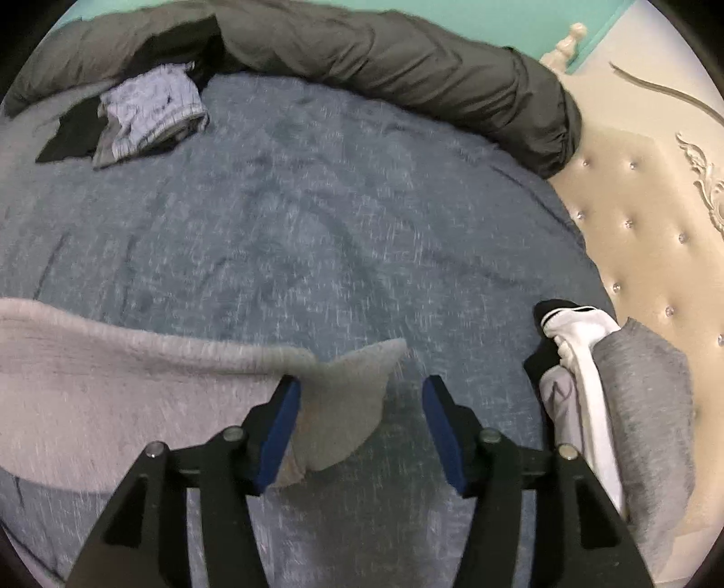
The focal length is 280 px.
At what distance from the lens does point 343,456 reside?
0.18 metres

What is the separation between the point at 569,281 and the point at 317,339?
426mm

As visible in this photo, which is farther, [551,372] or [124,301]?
[551,372]

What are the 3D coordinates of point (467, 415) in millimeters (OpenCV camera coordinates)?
(37, 37, 87)

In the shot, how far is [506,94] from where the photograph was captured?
0.40 metres

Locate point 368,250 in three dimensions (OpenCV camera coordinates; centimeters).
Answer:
(0.6, -6.0, 27.3)

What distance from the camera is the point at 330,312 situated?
0.756ft

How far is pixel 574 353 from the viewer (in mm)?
228

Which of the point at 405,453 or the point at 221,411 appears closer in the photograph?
the point at 221,411

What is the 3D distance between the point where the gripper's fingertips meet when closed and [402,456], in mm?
105

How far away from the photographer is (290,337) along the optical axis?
0.21m

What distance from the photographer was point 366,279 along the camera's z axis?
0.843 ft

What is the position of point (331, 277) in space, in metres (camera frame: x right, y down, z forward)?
(-0.026, -0.029, 0.246)

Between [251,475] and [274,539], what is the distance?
0.466 feet

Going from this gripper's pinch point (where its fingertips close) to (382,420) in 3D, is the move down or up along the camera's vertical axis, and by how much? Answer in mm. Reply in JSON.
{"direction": "down", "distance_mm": 49}

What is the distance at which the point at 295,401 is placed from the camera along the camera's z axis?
0.357 ft

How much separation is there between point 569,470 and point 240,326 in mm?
214

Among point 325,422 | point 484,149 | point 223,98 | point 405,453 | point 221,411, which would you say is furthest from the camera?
point 484,149

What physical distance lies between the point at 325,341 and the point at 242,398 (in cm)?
9.0

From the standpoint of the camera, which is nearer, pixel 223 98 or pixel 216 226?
pixel 216 226

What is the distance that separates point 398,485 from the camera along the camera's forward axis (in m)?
0.18

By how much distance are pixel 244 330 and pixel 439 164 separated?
0.39 metres

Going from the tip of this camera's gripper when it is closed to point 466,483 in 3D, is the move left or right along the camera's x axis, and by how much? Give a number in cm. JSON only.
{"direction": "right", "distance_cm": 2.8}

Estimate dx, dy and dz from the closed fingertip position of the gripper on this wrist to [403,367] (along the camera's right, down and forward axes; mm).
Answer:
(34, 11, 101)

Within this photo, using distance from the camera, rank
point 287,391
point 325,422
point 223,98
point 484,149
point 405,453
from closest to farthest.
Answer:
point 287,391 → point 325,422 → point 405,453 → point 223,98 → point 484,149

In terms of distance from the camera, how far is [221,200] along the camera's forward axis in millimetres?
241

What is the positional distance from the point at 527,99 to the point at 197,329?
70.5cm
